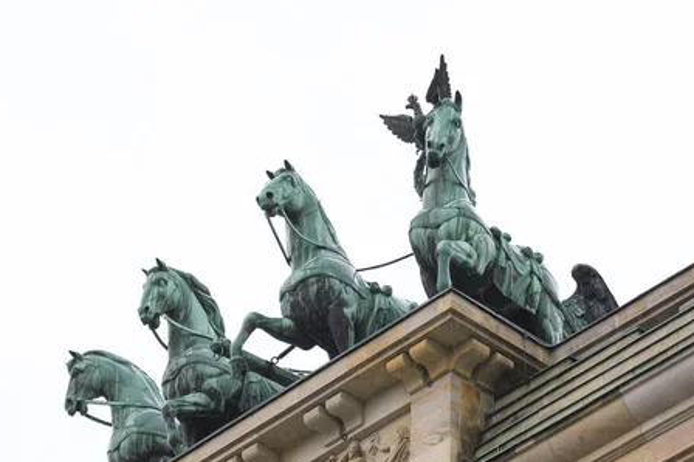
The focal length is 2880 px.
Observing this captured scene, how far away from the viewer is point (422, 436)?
2601 cm

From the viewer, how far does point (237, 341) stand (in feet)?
95.8

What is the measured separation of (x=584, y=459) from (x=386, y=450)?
3.50 m

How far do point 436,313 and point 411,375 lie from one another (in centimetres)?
68

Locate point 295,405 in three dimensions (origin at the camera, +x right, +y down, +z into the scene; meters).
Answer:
(-0.49, 1.64, 27.06)

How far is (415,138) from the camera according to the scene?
29.8 metres

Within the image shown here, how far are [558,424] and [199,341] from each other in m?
7.84

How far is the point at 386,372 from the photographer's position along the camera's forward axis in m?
26.7

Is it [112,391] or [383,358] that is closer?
[383,358]

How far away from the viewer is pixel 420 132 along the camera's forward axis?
29.6 metres

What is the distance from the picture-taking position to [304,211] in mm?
29966

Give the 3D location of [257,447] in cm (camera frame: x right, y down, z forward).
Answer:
(-84, 205, 2729)

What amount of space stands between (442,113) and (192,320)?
396 cm

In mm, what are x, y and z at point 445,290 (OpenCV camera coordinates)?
(901, 546, 26398)

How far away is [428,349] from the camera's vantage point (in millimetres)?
26241

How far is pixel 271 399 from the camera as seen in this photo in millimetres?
27447

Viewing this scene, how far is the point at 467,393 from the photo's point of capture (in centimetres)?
2631

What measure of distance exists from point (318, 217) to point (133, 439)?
125 inches

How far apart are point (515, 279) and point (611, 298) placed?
162 centimetres

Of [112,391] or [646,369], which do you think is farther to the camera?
[112,391]

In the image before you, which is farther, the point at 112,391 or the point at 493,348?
the point at 112,391
